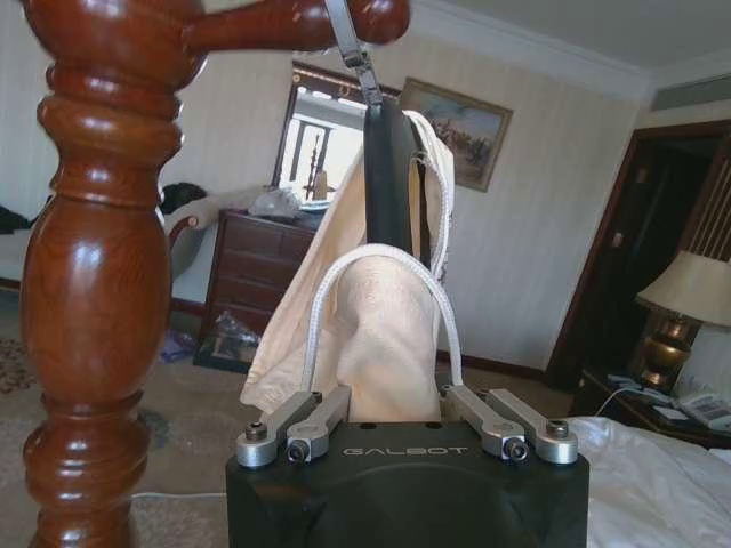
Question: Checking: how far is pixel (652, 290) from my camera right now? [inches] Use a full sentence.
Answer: From the lens, pixel (652, 290) is about 92.6 in away.

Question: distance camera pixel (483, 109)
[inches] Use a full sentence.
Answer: In this image, the depth of pixel (483, 109) is roughly 127.1 in.

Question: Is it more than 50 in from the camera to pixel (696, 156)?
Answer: yes

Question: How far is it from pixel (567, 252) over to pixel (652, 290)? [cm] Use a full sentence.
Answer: The estimated distance from pixel (652, 290) to pixel (567, 252) is 125.7 cm.

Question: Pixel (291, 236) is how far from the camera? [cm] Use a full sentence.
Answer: The estimated depth of pixel (291, 236) from the camera is 284.2 cm.

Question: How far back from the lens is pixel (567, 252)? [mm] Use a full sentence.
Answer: From the lens, pixel (567, 252) is about 3576 mm away.

